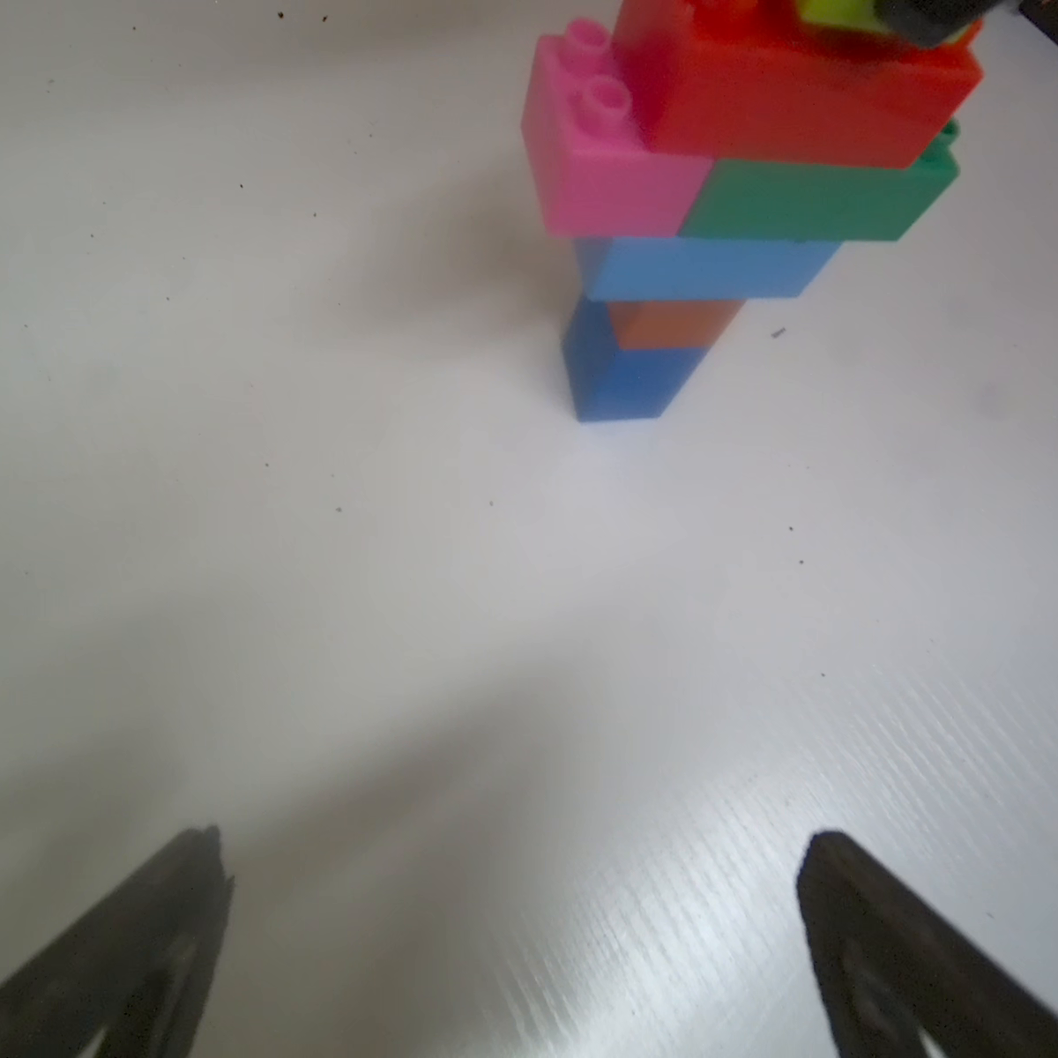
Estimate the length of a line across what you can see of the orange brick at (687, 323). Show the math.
Actual size ≈ 3.3 cm
Endpoints: (613, 325), (729, 323)
Apparent size = √((729 − 613)² + (325 − 323)²) = 116 px
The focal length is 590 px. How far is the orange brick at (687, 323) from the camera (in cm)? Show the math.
Distance = focal length × actual size / apparent size = 590 × 3.3 / 116 = 16.8 cm
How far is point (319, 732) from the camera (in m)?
0.152
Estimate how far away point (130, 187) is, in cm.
19.7
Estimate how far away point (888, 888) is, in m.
0.078
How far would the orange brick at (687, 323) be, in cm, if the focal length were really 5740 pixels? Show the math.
Distance = focal length × actual size / apparent size = 5740 × 3.3 / 116 = 163.3 cm
